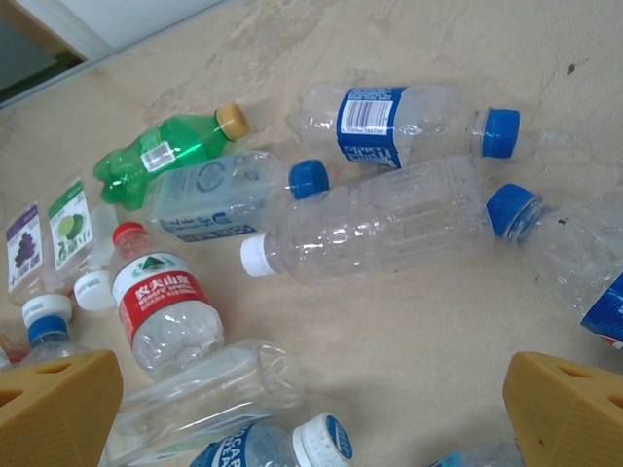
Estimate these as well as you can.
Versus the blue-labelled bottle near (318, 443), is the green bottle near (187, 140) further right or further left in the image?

left

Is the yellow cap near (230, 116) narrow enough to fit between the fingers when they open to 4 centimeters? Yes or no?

Yes

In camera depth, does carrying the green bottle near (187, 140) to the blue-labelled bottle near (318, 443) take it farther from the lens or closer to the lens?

closer

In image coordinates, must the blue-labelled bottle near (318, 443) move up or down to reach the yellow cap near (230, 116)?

up

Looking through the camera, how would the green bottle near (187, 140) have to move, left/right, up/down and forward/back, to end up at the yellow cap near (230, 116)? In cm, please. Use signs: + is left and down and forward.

(-3.9, -2.1, -0.2)

